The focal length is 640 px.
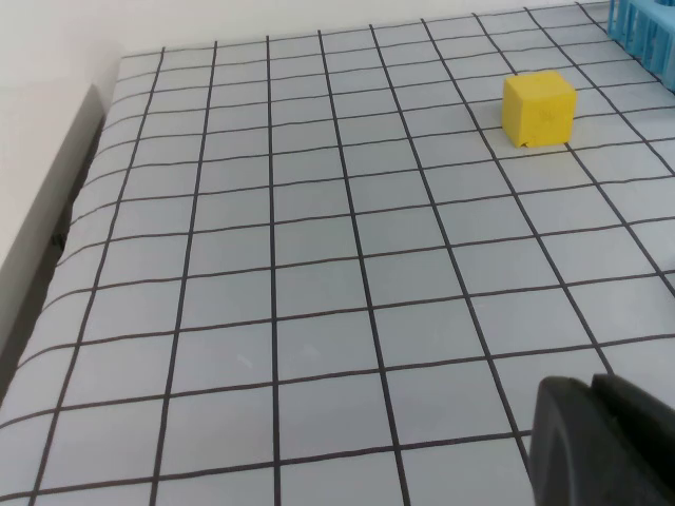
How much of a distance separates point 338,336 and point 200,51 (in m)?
0.403

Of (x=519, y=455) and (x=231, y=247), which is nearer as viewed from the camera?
(x=519, y=455)

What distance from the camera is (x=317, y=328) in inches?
12.54

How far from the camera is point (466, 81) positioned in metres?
0.519

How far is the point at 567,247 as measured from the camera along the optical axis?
0.352m

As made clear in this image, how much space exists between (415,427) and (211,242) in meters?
0.173

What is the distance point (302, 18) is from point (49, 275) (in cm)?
33.7

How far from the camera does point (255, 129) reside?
48.6 centimetres

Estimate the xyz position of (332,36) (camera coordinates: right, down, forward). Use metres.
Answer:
(-0.007, -0.214, 0.615)

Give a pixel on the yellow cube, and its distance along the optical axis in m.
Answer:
[538, 109], 0.414 m

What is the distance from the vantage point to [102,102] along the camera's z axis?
25.57 inches

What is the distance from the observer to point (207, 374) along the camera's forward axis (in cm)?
30.1

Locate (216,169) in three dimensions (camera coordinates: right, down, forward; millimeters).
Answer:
(-85, -63, 444)

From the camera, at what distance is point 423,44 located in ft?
1.910

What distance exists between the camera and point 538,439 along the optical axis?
0.370 feet

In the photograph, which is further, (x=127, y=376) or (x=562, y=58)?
(x=562, y=58)

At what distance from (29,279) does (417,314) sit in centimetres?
27.4

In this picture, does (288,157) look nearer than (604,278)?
No
